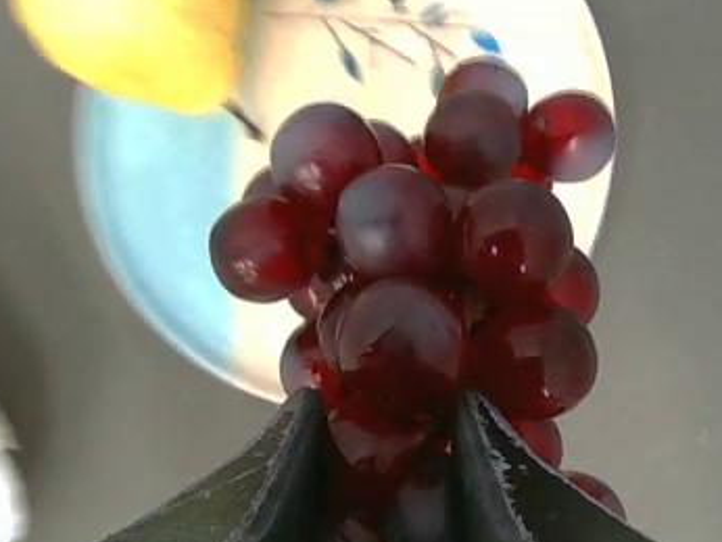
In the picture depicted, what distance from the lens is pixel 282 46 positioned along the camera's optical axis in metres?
0.322

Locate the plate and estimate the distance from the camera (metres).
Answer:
(547, 40), 0.297 metres

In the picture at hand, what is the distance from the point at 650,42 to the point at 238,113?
6.19 inches

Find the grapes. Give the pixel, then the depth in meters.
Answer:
[412,269], 0.144 meters

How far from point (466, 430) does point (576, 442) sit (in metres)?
0.208

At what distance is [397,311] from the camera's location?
0.134 m

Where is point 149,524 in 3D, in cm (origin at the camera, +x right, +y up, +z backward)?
(-2.2, -2.7, -8.8)

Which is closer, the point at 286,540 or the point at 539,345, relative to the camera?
the point at 286,540

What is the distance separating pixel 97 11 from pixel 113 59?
1.7cm

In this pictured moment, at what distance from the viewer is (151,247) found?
0.340 m

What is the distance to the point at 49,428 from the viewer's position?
367mm

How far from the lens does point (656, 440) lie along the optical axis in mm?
305

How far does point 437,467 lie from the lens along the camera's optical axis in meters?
0.132

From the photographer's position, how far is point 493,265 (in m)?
0.143

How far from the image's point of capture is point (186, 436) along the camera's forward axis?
1.156ft

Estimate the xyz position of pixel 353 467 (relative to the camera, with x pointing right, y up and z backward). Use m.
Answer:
(-0.001, -0.032, -0.131)

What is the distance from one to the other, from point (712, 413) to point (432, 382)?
0.208 meters

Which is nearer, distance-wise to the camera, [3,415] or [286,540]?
[286,540]

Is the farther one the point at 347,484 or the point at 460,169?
the point at 460,169
